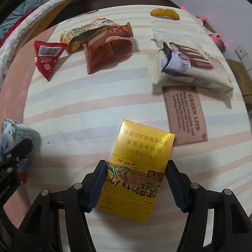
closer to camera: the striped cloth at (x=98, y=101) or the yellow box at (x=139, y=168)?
The yellow box is in front.

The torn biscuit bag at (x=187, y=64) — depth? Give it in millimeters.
112 mm or so.

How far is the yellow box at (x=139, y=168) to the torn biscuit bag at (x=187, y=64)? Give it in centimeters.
That's roughly 12.8 cm.

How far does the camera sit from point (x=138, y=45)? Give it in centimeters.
It's 16.0 cm away.

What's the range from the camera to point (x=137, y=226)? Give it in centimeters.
Close to 11.3 cm.

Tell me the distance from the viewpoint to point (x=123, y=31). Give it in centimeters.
Its depth is about 12.9 cm.

